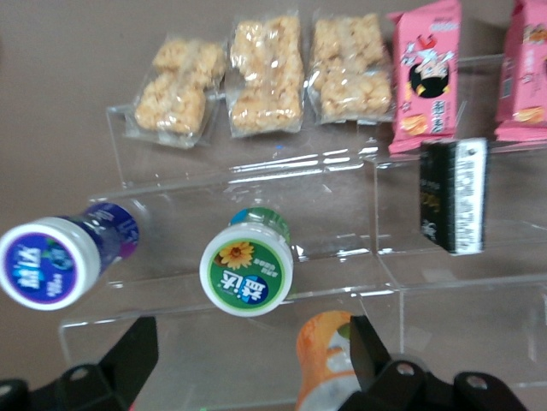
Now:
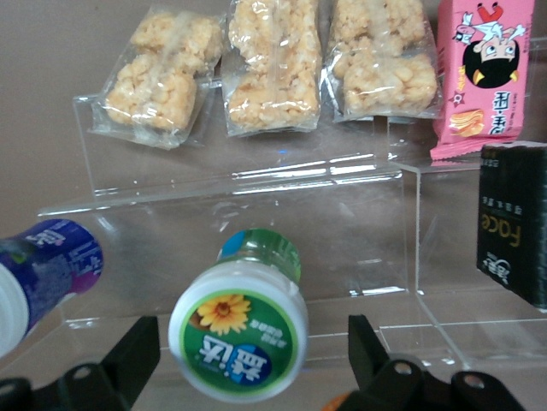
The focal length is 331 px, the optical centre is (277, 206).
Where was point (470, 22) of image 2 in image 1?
[413, 49]
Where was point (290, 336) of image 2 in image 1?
[280, 269]
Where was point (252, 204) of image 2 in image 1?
[252, 189]
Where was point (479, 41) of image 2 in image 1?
[420, 63]
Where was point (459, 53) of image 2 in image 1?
[406, 72]
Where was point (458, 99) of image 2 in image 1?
[406, 107]
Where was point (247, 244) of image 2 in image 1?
[249, 215]
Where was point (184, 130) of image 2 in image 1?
[197, 133]
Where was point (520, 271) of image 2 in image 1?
[440, 229]
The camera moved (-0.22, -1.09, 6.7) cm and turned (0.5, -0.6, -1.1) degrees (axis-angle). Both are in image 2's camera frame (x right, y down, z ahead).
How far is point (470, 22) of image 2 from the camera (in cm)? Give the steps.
In image 1: (413, 49)
Lens distortion: small
Corrected for the turn = (413, 49) rotated by (-0.5, 0.6, 1.1) degrees = (419, 55)
Parallax in x = 419 - 470 = -51 px
Pixels from centre = 419 - 277 = 142 px
Depth = (focal length * move right - pixels from centre * move ahead) / parallax = (331 * (-0.22) - 142 * 6.7) / (-51) = (-72.82 - 951.4) / (-51) = -1024.22 / (-51) = 20.1 cm
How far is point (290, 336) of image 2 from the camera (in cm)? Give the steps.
In image 1: (280, 269)
Lens distortion: small
Corrected for the turn = (280, 269) rotated by (-0.5, 0.6, 1.1) degrees = (282, 272)
Parallax in y = 272 - 336 = -64 px
Pixels from centre = 272 - 206 = 66 px
Depth = (focal length * move down - pixels from centre * move ahead) / parallax = (331 * (-1.09) - 66 * 6.7) / (-64) = (-360.79 - 442.2) / (-64) = -802.99 / (-64) = 12.5 cm
